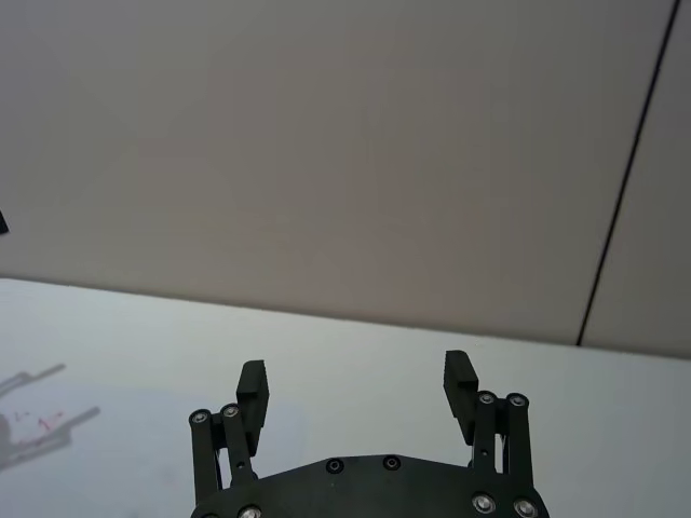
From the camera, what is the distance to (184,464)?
0.319m

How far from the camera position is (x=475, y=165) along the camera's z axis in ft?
1.283

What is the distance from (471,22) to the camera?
0.349 metres

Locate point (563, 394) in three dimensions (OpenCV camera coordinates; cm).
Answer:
(19.9, 12.3, 38.3)

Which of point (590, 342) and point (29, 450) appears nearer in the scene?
point (29, 450)

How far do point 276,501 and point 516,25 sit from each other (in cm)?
38.2

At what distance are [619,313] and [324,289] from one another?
30.6 centimetres

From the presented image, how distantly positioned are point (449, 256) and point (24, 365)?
1.432 ft

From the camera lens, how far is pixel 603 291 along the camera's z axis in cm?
42.0

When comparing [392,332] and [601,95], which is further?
[392,332]

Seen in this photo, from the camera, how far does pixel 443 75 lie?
14.42 inches

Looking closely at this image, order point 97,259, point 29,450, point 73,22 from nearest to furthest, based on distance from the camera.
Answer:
point 29,450 < point 73,22 < point 97,259

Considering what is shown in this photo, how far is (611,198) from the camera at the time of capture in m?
0.381

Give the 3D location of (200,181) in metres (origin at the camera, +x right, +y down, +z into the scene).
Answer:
(-0.152, -0.082, 0.450)

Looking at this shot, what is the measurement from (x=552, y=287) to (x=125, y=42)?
48.3 cm

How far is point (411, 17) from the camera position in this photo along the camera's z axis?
355 millimetres

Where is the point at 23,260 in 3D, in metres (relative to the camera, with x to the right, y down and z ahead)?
(-0.416, 0.001, 0.547)

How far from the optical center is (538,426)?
351mm

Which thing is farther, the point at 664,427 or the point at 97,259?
the point at 97,259

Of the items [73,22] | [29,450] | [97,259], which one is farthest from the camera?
[97,259]

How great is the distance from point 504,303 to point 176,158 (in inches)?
14.82

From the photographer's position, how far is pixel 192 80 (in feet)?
1.331

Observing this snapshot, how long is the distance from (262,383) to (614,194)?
36.6 cm
